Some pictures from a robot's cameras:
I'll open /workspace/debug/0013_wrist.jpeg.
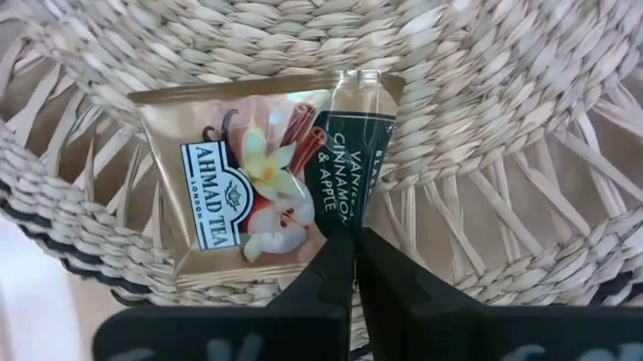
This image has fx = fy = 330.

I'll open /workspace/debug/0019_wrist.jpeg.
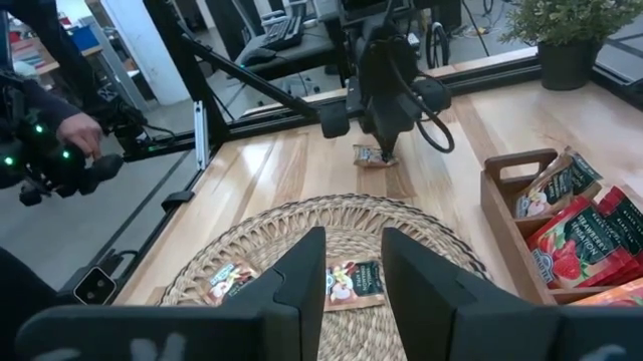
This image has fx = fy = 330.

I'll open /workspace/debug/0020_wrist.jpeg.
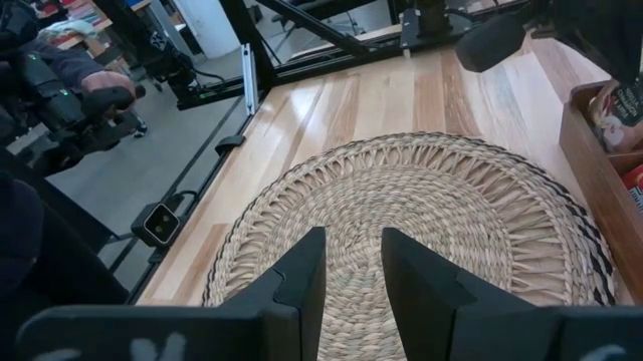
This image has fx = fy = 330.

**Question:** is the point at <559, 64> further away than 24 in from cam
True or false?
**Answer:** false

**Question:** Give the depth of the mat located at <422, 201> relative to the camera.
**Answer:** It's 13.7 in away.

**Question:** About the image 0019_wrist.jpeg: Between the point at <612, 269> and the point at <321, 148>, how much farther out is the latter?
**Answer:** Around 14.9 in deeper.

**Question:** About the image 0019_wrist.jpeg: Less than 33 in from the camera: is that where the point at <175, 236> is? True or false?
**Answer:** true

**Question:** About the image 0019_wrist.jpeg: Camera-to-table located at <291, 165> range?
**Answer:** 23.3 in or so.

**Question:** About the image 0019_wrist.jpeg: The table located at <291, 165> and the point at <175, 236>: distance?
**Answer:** The distance is about 8.8 in.

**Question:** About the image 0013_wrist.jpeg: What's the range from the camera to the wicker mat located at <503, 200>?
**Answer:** About 4.8 in.

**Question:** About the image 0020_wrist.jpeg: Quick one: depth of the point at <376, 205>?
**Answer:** Maybe 14.4 in.

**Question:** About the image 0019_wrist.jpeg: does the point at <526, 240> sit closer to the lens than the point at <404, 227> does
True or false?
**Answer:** true

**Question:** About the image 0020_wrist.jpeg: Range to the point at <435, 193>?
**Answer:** It's roughly 13.8 in from the lens.

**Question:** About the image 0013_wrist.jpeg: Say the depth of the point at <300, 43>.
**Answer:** About 4.7 in.

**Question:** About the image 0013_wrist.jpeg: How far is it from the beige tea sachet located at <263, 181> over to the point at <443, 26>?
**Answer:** The distance is about 3.3 in.

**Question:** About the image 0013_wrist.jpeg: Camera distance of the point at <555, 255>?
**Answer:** It's about 4.9 in away.

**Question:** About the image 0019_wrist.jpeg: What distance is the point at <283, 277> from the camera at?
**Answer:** The depth is 2.8 in.

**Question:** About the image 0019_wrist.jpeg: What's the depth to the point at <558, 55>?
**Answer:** 20.5 in from the camera.

